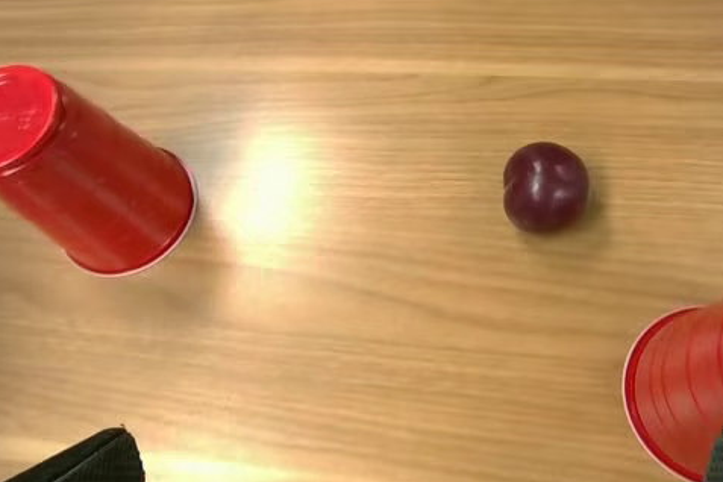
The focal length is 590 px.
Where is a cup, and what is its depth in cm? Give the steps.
Pixel: (112, 197)
Endpoints: (27, 218), (110, 117)
Span in the image = sqrt((110 - 27)^2 + (218 - 117)^2) = 131 px
Actual span: about 7.2 cm
Distance = focal length * actual span / span in the image = 590 * 7.2 / 131 = 32.4 cm
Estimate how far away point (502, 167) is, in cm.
37.9
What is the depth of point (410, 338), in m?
0.346
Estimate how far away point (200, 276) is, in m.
0.373
